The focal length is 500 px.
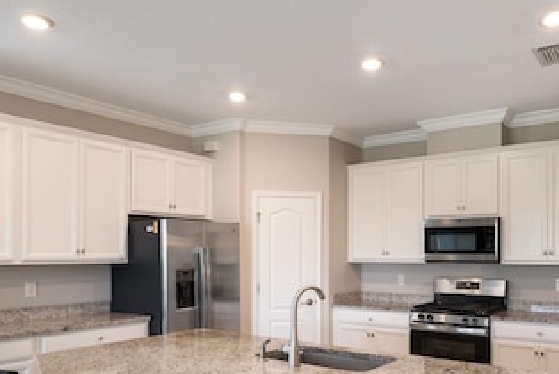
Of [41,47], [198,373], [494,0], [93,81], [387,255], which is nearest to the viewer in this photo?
[198,373]

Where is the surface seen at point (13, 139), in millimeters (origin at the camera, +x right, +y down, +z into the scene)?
(-1819, -297, 3762)

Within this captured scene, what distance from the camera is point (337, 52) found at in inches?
130

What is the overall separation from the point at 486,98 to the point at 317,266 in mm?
2178

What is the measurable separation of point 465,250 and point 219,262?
221 centimetres

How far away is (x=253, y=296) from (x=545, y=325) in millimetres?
2604

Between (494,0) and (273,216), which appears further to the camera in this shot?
(273,216)

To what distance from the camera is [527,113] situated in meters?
4.39

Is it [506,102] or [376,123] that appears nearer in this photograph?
[506,102]

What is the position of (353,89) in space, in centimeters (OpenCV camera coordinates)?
(60, -74, 400)

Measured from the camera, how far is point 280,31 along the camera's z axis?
303 cm

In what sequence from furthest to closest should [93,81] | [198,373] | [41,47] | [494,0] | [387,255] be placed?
[387,255] > [93,81] > [41,47] > [494,0] > [198,373]

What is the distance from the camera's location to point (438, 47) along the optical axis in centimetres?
313

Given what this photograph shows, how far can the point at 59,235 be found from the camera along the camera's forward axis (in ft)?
12.9

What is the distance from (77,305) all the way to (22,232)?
837 mm

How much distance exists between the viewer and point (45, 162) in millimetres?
3914

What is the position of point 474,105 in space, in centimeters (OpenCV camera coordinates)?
(170, -69, 428)

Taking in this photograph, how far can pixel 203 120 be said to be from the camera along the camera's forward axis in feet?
16.5

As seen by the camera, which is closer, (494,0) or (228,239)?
(494,0)

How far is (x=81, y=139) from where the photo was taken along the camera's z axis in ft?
13.5

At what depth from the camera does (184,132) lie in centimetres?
525

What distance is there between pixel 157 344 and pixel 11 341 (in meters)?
1.27

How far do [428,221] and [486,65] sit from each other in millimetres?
1704
